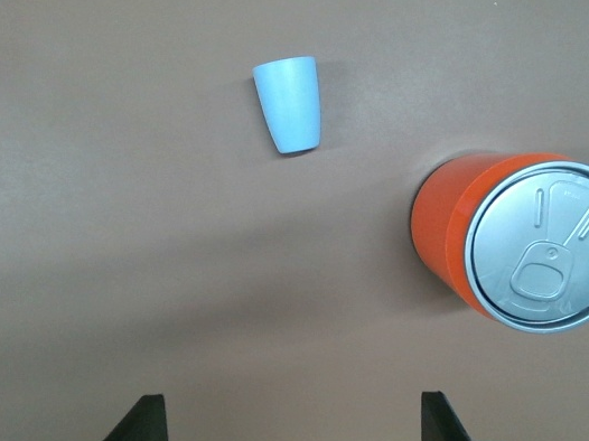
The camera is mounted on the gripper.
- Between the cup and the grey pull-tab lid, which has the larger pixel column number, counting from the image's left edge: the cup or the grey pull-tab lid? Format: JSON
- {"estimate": "the grey pull-tab lid"}
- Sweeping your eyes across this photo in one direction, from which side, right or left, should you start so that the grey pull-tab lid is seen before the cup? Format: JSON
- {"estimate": "right"}
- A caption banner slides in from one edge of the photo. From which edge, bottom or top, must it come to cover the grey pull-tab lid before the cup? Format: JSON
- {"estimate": "bottom"}
